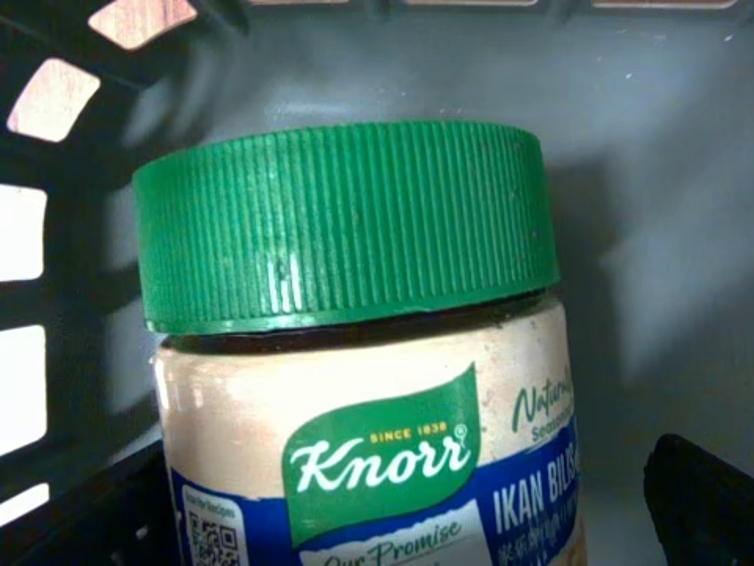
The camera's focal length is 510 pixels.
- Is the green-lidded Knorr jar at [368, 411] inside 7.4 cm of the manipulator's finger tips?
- Yep
